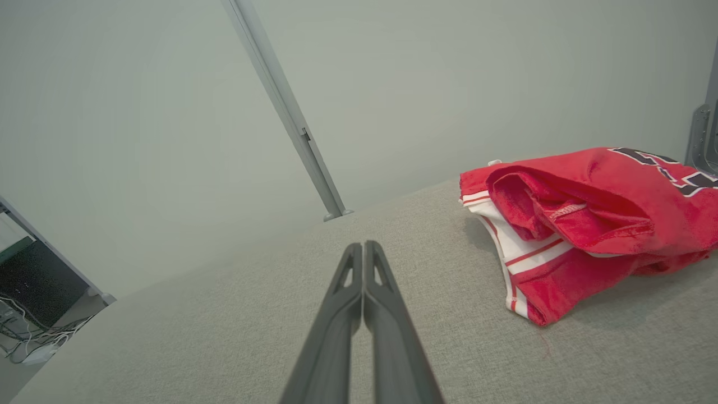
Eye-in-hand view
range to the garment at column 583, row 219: 210 millimetres
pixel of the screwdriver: can't see any screwdriver
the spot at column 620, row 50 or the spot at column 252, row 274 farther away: the spot at column 620, row 50
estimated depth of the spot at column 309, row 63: 641 millimetres
